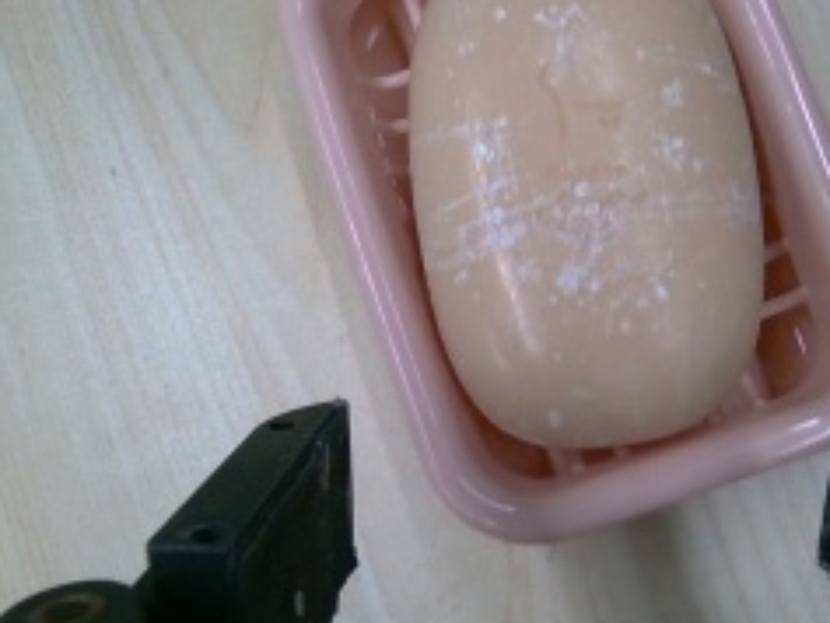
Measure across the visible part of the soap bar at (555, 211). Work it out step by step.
Actual size ≈ 5.5 cm
Edges: (415, 211), (758, 211)
Size in pixels = 758 - 415 = 343 px
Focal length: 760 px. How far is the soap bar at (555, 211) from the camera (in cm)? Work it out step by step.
Distance from the camera = focal length * actual size / size in pixels = 760 * 5.5 / 343 = 12.2 cm
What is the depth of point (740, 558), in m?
0.155
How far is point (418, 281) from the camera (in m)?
0.131
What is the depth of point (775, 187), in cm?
13.5
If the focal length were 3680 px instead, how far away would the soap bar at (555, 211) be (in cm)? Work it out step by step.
Distance from the camera = focal length * actual size / size in pixels = 3680 * 5.5 / 343 = 59.0 cm
